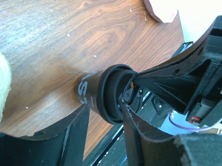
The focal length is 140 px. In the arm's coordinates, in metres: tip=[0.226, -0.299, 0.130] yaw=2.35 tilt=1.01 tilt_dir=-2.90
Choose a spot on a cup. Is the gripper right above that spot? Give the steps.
Cup: at (92, 90)
Spot straight below the gripper: (64, 95)
Offset right in the picture ≈ 0.009 m
Offset up in the picture ≈ 0.015 m
Picture right, in the arm's axes = (cos(yaw), sin(yaw)) = (cos(2.35), sin(2.35)) = (-0.703, 0.711)
Picture up, in the arm's axes = (-sin(yaw), cos(yaw)) = (-0.711, -0.703)
Move = offset right * picture right + offset up * picture up = 0.009 * (-0.703, 0.711) + 0.015 * (-0.711, -0.703) = (-0.017, -0.004) m
Target = tip + move = (0.226, -0.299) + (-0.017, -0.004) = (0.209, -0.303) m
Length of the move = sqrt((-0.017)^2 + (-0.004)^2) = 0.017 m
Lined up (within 0.02 m)? 0.017 < 0.02, so yes
